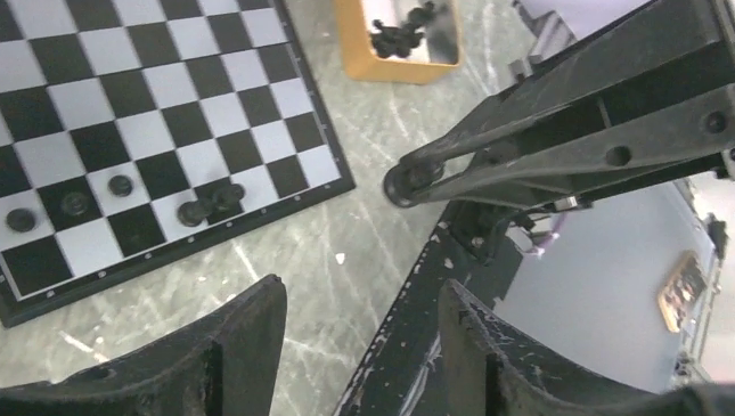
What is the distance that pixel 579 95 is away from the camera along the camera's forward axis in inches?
7.40

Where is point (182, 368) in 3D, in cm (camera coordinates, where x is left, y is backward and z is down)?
(2.9, -7.8, 2.6)

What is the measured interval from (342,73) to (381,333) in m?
0.255

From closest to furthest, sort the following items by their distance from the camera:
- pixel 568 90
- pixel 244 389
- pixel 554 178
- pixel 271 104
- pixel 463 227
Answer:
pixel 244 389, pixel 568 90, pixel 554 178, pixel 271 104, pixel 463 227

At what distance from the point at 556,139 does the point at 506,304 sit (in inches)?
15.44

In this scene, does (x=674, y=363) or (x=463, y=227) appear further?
(x=674, y=363)

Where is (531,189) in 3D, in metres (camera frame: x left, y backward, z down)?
(-0.078, -0.232, -0.008)

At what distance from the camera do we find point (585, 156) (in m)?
0.189

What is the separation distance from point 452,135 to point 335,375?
0.997ft

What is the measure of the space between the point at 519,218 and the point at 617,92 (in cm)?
39.7

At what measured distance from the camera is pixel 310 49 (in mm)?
472

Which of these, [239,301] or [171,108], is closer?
[239,301]

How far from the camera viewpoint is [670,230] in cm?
78.1

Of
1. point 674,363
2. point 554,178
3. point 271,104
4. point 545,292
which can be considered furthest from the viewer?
point 674,363

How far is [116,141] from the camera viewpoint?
355 millimetres

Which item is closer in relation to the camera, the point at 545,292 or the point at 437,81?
the point at 437,81

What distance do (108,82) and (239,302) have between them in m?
0.308

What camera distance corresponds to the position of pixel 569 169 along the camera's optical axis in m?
0.191

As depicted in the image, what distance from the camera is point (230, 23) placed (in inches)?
16.38

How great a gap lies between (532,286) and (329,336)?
277 mm

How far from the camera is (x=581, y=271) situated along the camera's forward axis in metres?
0.640

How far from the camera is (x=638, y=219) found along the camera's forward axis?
73.3cm

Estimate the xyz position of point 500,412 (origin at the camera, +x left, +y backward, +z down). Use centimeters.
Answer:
(-2.0, -7.1, 3.0)
